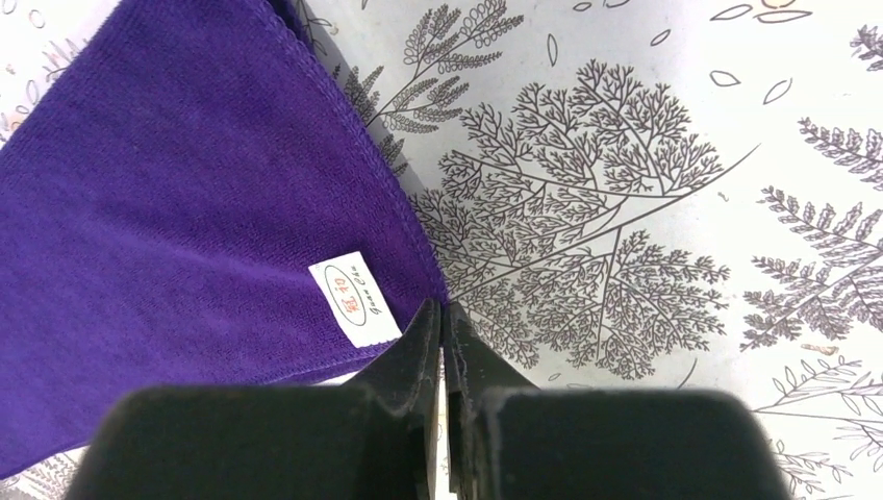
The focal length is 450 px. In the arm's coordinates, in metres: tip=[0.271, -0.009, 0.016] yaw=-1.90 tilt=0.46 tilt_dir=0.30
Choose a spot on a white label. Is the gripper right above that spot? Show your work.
White label: at (342, 275)
Going straight down, the gripper lands at: (455, 282)
Error right in the image ≈ -0.041 m
Error up in the image ≈ 0.000 m
Image right, in the arm's axes = (cos(yaw), sin(yaw)) = (cos(-1.90), sin(-1.90)) = (-0.323, -0.946)
Image up, in the arm's axes = (-sin(yaw), cos(yaw)) = (0.946, -0.323)
Move = error right · image right + error up · image up = -0.041 · (-0.323, -0.946) + 0.000 · (0.946, -0.323) = (0.013, 0.039) m
New position = tip + move = (0.271, -0.009) + (0.013, 0.039) = (0.284, 0.030) m
Distance to move = √(0.013² + 0.039²) = 0.041 m
Lined up (within 0.02 m)? 0.041 ≥ 0.02, so no
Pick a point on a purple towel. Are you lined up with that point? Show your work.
Purple towel: at (197, 177)
Going straight down, the gripper lands at: (455, 282)
Error right in the image ≈ -0.099 m
Error up in the image ≈ 0.032 m
Image right, in the arm's axes = (cos(yaw), sin(yaw)) = (cos(-1.90), sin(-1.90)) = (-0.323, -0.946)
Image up, in the arm's axes = (-sin(yaw), cos(yaw)) = (0.946, -0.323)
Move = error right · image right + error up · image up = -0.099 · (-0.323, -0.946) + 0.032 · (0.946, -0.323) = (0.062, 0.083) m
New position = tip + move = (0.271, -0.009) + (0.062, 0.083) = (0.333, 0.074) m
Distance to move = √(0.062² + 0.083²) = 0.104 m
Lined up (within 0.02 m)? 0.104 ≥ 0.02, so no
